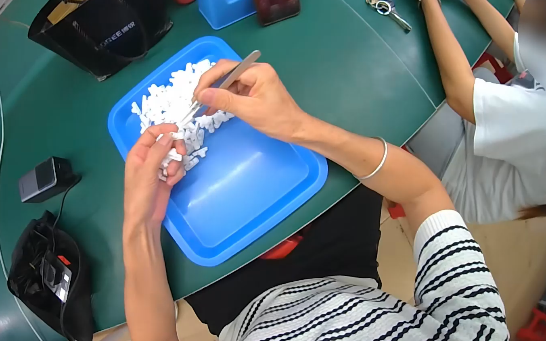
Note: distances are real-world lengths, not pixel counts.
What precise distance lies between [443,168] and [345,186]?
1.328 feet

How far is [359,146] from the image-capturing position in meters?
0.283

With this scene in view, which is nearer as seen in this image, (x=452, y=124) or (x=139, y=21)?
(x=139, y=21)

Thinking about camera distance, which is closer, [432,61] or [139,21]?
[139,21]

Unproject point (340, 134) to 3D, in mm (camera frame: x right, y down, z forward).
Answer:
(78, -40, 277)

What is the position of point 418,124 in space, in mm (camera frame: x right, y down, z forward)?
(244, -69, 356)

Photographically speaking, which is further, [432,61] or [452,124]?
[452,124]

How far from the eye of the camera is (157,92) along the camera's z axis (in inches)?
13.10

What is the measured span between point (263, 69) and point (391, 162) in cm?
19.4

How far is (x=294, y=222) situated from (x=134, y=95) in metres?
0.302

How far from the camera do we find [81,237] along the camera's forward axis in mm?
301

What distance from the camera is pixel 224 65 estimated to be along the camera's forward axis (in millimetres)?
222

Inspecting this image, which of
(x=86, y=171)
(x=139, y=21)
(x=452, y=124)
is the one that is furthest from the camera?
(x=452, y=124)

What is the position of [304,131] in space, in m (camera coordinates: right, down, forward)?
(0.034, -0.042, 0.263)

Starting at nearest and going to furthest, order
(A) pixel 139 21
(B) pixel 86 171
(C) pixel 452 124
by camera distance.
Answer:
(A) pixel 139 21, (B) pixel 86 171, (C) pixel 452 124

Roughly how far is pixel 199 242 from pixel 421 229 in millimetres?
296

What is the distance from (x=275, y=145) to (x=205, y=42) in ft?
0.619

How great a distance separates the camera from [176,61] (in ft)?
1.067

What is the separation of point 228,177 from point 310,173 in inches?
4.48

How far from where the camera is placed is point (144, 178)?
253 mm

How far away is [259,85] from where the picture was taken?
0.235m

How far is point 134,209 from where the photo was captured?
0.250 m

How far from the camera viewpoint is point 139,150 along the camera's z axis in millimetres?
267
